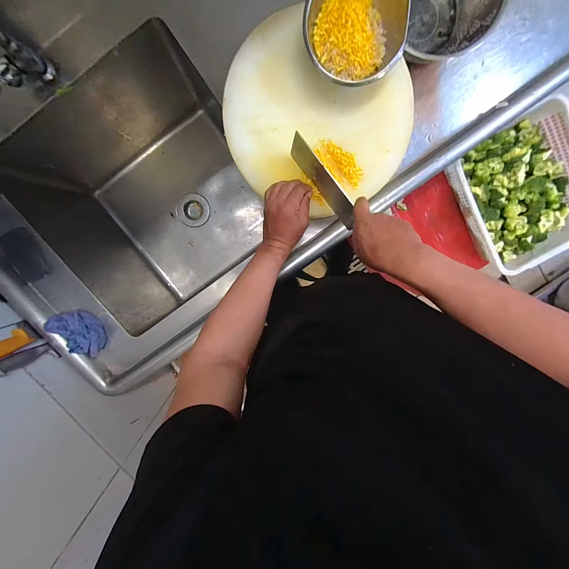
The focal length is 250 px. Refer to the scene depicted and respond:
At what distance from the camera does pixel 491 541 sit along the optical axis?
0.262 m

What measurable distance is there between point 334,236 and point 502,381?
377 millimetres

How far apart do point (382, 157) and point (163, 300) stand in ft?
2.480

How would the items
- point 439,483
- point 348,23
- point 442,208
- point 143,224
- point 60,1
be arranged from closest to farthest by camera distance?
point 439,483, point 348,23, point 60,1, point 442,208, point 143,224

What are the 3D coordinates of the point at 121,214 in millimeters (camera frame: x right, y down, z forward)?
(-558, -240, 852)

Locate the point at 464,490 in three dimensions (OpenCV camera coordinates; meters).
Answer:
(0.211, 0.242, 0.292)

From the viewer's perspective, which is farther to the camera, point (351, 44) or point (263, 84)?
point (263, 84)

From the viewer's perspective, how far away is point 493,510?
0.271 m

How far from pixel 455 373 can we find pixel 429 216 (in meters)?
0.659

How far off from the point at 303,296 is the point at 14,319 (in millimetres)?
653

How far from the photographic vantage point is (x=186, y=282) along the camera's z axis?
3.016ft

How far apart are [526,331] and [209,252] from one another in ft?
2.837

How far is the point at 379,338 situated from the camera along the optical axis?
0.393 meters

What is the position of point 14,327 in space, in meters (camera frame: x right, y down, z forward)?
(-0.570, 0.091, 0.525)

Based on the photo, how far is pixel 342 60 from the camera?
1.385ft

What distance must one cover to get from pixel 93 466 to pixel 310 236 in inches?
26.36

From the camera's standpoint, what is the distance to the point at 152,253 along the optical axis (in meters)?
0.885

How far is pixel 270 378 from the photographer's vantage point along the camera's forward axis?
40.6 centimetres

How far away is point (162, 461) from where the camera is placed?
11.18 inches

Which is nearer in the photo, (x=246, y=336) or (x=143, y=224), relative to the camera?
(x=246, y=336)

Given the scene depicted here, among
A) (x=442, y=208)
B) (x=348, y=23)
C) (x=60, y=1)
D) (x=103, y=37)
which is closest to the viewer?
(x=348, y=23)

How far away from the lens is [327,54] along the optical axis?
0.426m

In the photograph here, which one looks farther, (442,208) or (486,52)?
(442,208)
